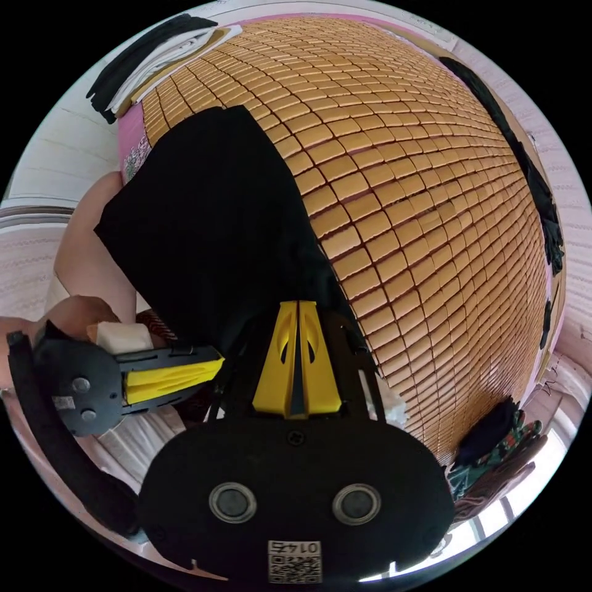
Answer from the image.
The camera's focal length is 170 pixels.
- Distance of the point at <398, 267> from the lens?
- 17.6 centimeters
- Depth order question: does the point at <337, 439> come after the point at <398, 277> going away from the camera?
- No
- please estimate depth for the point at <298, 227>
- 16.4 centimeters
